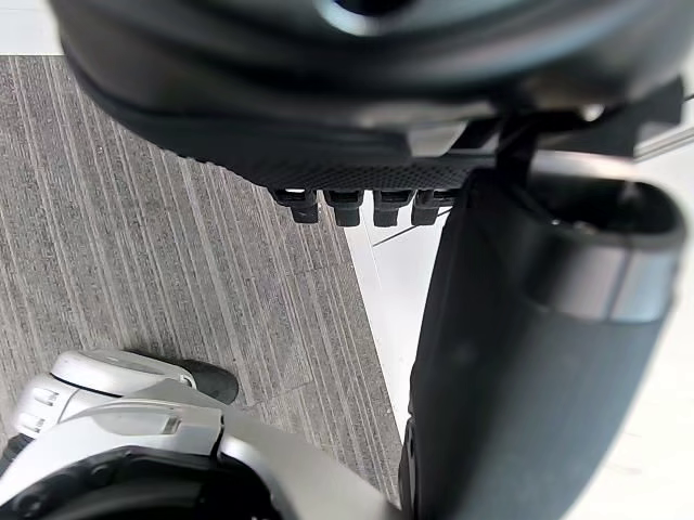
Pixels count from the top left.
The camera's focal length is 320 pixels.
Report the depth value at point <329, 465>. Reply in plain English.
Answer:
9.8 cm or so.
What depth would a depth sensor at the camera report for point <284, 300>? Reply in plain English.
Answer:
About 66.4 cm.
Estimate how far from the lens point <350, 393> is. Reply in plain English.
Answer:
Point <350, 393> sits about 70.9 cm away.
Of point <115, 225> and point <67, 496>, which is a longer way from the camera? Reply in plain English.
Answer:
Point <115, 225> is further away.
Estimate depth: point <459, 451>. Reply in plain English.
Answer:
The depth is 6.0 cm.
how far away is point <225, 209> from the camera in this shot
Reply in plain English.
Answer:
I'd say 63.0 cm.
